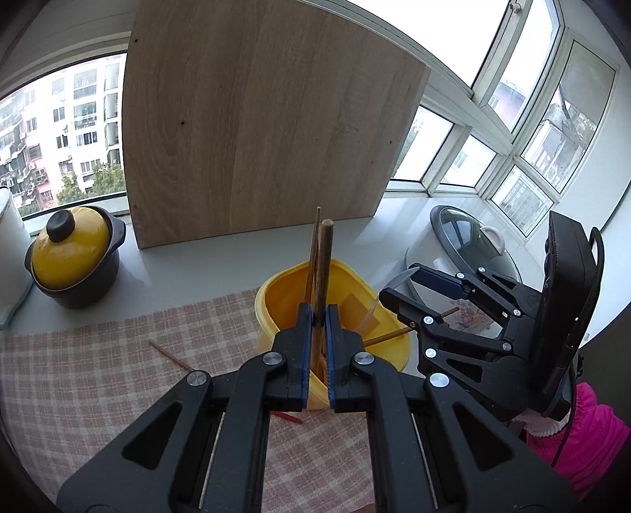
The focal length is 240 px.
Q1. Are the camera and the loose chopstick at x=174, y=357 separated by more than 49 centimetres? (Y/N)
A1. N

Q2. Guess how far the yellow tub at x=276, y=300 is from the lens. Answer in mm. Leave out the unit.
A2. 241

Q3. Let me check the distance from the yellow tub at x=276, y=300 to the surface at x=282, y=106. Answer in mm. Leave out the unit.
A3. 279

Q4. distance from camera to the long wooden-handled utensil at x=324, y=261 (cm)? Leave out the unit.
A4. 10.8

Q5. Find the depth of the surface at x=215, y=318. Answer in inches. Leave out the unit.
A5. 12.3

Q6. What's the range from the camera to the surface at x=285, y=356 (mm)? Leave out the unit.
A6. 80

